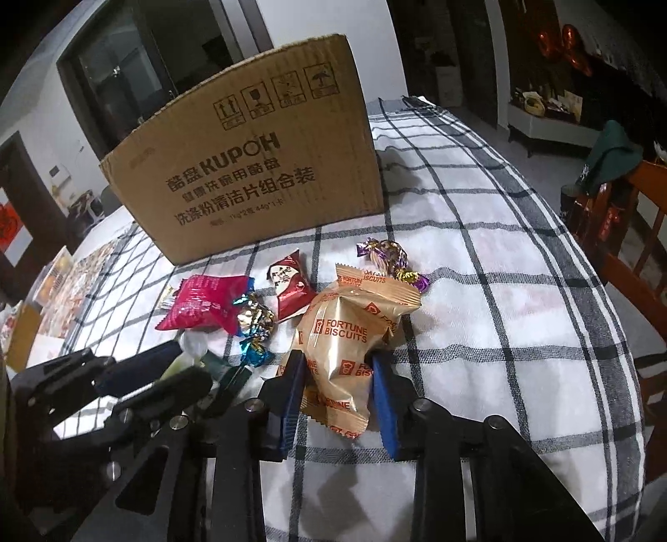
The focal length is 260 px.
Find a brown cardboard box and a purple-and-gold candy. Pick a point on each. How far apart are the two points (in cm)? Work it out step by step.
Brown cardboard box: at (265, 151), depth ~ 15.9 cm
Purple-and-gold candy: at (387, 254), depth ~ 15.8 cm
Gap in the image plane ~ 11.2 cm
Depth gap = 15.9 - 15.8 = 0.1 cm
Total distance = sqrt(gap in the image plane**2 + depth gap**2) = sqrt(11.2**2 + 0.1**2) = 11.2 cm
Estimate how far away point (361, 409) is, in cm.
9.9
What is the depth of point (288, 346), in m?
0.156
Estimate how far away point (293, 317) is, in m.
0.169
